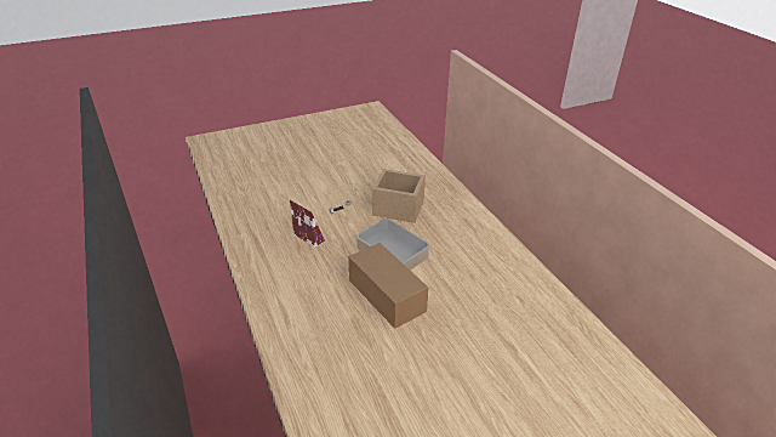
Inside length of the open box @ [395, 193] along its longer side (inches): 3.2 in
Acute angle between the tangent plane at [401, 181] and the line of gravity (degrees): 0 deg
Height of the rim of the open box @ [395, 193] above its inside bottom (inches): 2.5 in
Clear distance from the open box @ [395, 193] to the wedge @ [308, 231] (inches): 5.2 in
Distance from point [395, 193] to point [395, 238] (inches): 3.8 in
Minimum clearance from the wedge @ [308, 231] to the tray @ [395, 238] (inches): 2.8 in
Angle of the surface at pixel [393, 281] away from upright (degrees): 90 deg
